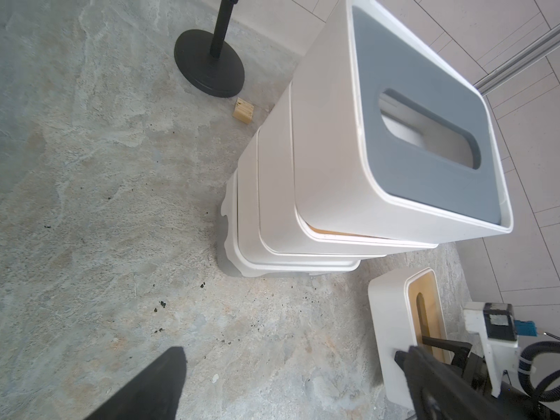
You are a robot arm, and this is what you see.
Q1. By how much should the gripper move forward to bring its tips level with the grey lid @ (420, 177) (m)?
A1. Approx. 0.074 m.

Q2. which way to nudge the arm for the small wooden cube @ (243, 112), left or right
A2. Hmm, left.

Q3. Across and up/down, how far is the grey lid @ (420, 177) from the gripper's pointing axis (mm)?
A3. The sideways and vertical offset from the gripper's axis to the grey lid @ (420, 177) is 74 mm to the right and 46 mm up.

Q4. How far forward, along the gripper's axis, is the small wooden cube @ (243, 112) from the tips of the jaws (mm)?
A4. Roughly 360 mm ahead of the tips.

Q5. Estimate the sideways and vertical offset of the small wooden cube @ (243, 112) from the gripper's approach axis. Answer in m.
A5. To center the small wooden cube @ (243, 112) on the tool axis, the gripper moves 0.090 m to the left and 0.062 m up.

